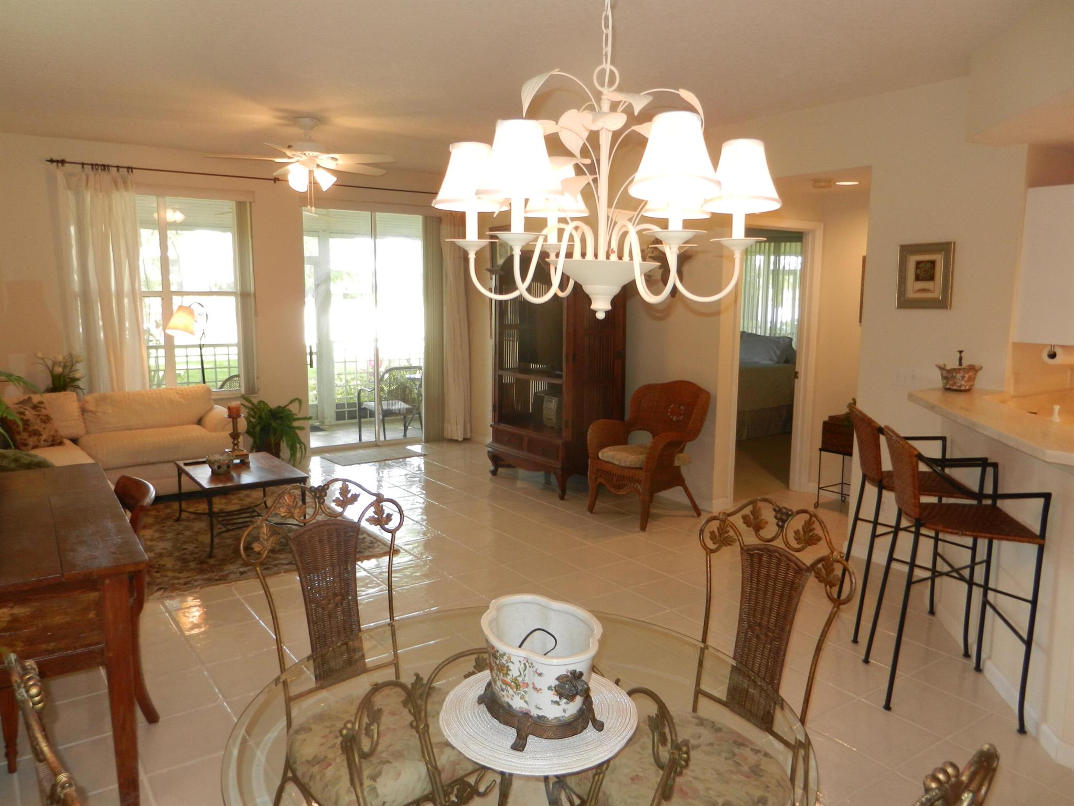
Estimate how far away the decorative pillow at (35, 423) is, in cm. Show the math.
Endpoints: (26, 397), (51, 446)
Real size ≈ 37.3 cm
Apparent size = sqrt((51 - 26)^2 + (446 - 397)^2) = 55 px
Focal length ≈ 780 px
Depth = focal length * real size / apparent size = 780 * 37.3 / 55 = 529.0 cm
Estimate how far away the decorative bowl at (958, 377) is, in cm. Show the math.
Endpoints: (937, 368), (981, 367)
Real size ≈ 22.7 cm
Apparent size = sqrt((981 - 937)^2 + (368 - 367)^2) = 44 px
Depth = focal length * real size / apparent size = 780 * 22.7 / 44 = 402.4 cm
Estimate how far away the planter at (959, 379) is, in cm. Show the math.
Endpoints: (937, 367), (981, 366)
Real size ≈ 22.8 cm
Apparent size = sqrt((981 - 937)^2 + (367 - 366)^2) = 44 px
Depth = focal length * real size / apparent size = 780 * 22.8 / 44 = 404.2 cm
